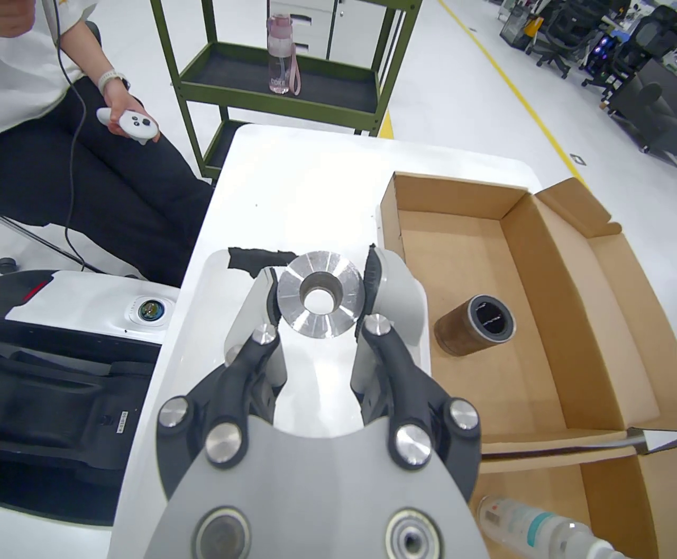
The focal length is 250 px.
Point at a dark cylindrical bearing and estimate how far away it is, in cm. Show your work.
Location: (461, 334)
Opposite edges: (439, 344), (508, 309)
Span in the image = √((508 - 439)² + (344 - 309)²) = 77 px
Physical span ≈ 8.3 cm
Depth = focal length · physical span / span in the image = 250 · 8.3 / 77 = 26.9 cm
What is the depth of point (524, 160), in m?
1.574
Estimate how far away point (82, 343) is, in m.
0.487
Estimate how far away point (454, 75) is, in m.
2.068
